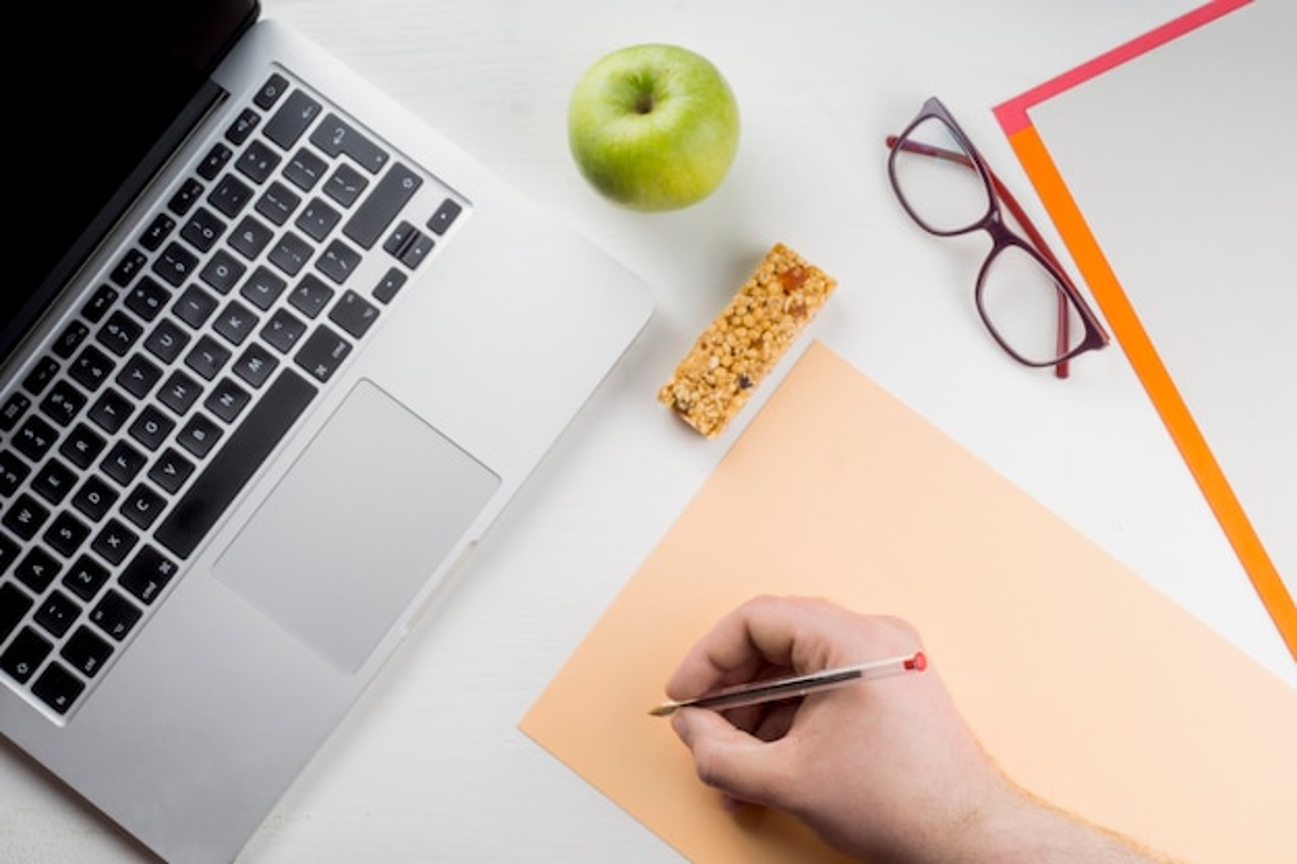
Query: Estimate the actual length of the laptop key at pixel x=235, y=463. Measure in mm. Roughly is fine.
Result: about 91 millimeters
Query: Teleop here, how wide is the green apple so I can set the jaws (mm)? Roughly is fine.
Result: about 72 millimeters
Query: What's the overall length of the laptop trackpad (mm)? Roughly is fine.
Result: about 104 millimeters
Query: Compute the norm of the vector from the eyeglasses at pixel x=1012, y=257 to the laptop trackpad at pixel x=357, y=527. Measure in mm. Roughly is fine.
Result: about 316 millimeters
